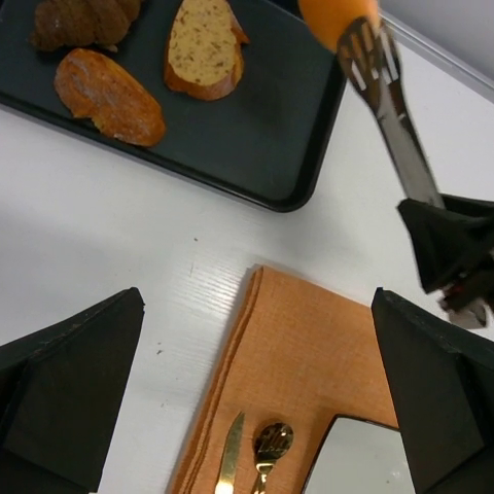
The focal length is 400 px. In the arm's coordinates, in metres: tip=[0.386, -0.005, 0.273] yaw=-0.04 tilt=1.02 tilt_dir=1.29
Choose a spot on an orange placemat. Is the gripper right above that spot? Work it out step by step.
Orange placemat: at (302, 364)
Spot straight below the gripper: (169, 293)
Error right in the image ~ 0.137 m
Error up in the image ~ -0.076 m
Image right, in the arm's axes = (cos(yaw), sin(yaw)) = (cos(-0.04), sin(-0.04)) = (0.999, -0.040)
Image up, in the arm's axes = (-sin(yaw), cos(yaw)) = (0.040, 0.999)
Move = error right * image right + error up * image up = 0.137 * (0.999, -0.040) + (-0.076) * (0.040, 0.999) = (0.134, -0.081) m
New position = tip + move = (0.386, -0.005) + (0.134, -0.081) = (0.520, -0.086) m
Length of the move = sqrt(0.134**2 + (-0.081)**2) = 0.157 m
Lined up (within 0.02 m)? 0.157 >= 0.02, so no
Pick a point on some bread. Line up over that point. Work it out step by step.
Bread: at (93, 86)
Spot straight below the gripper: (169, 293)
Error right in the image ~ -0.074 m
Error up in the image ~ 0.182 m
Image right, in the arm's axes = (cos(yaw), sin(yaw)) = (cos(-0.04), sin(-0.04)) = (0.999, -0.040)
Image up, in the arm's axes = (-sin(yaw), cos(yaw)) = (0.040, 0.999)
Move = error right * image right + error up * image up = -0.074 * (0.999, -0.040) + 0.182 * (0.040, 0.999) = (-0.067, 0.185) m
New position = tip + move = (0.386, -0.005) + (-0.067, 0.185) = (0.319, 0.180) m
Length of the move = sqrt((-0.067)**2 + 0.185**2) = 0.197 m
Already lined up (within 0.02 m)? 0.197 >= 0.02, so no
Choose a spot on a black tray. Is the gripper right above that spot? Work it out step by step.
Black tray: at (255, 143)
Spot straight below the gripper: (169, 293)
Error right in the image ~ 0.086 m
Error up in the image ~ 0.160 m
Image right, in the arm's axes = (cos(yaw), sin(yaw)) = (cos(-0.04), sin(-0.04)) = (0.999, -0.040)
Image up, in the arm's axes = (-sin(yaw), cos(yaw)) = (0.040, 0.999)
Move = error right * image right + error up * image up = 0.086 * (0.999, -0.040) + 0.160 * (0.040, 0.999) = (0.092, 0.156) m
New position = tip + move = (0.386, -0.005) + (0.092, 0.156) = (0.478, 0.151) m
Length of the move = sqrt(0.092**2 + 0.156**2) = 0.181 m
Lined up (within 0.02 m)? 0.181 >= 0.02, so no
